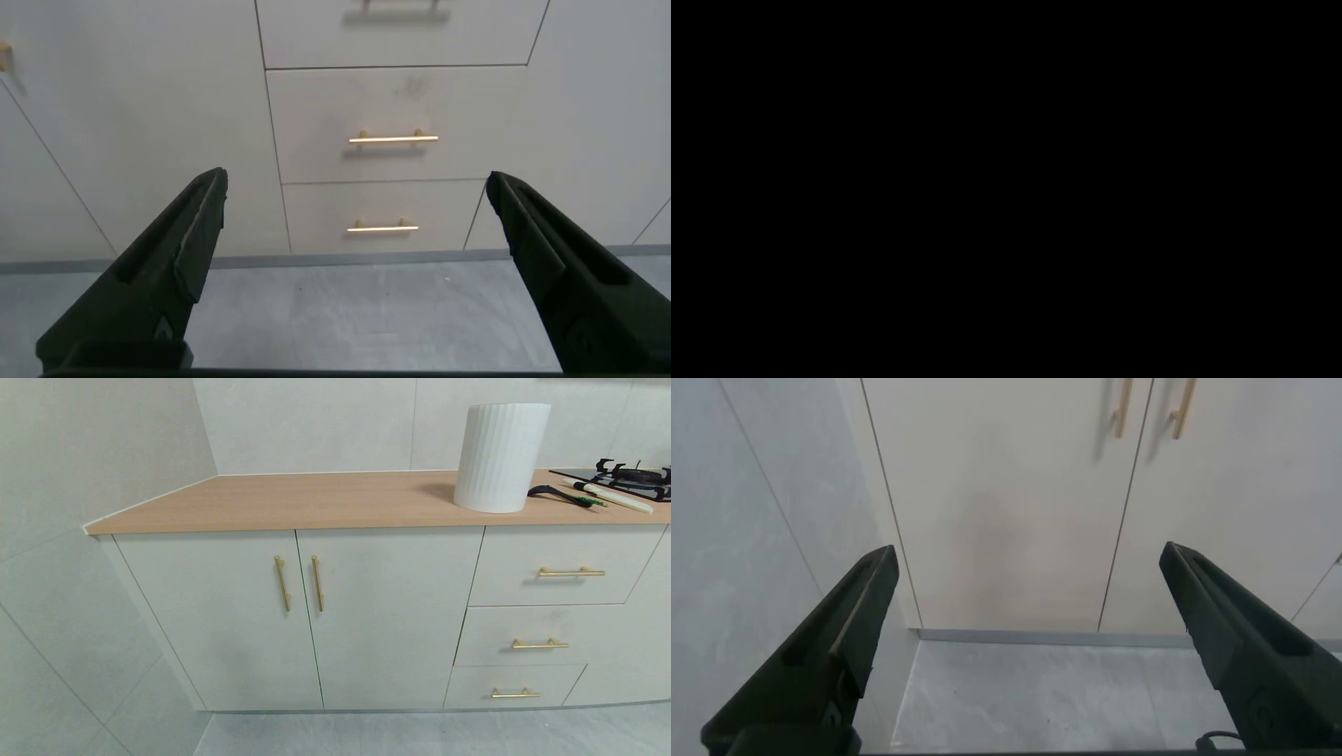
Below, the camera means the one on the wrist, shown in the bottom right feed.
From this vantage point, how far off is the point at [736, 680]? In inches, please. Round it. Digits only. 14
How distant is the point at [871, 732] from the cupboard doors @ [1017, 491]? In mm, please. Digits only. 508
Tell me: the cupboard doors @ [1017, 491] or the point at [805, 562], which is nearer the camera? point at [805, 562]
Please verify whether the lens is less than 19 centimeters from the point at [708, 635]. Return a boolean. false
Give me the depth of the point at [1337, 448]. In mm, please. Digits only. 519
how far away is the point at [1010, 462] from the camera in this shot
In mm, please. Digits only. 542
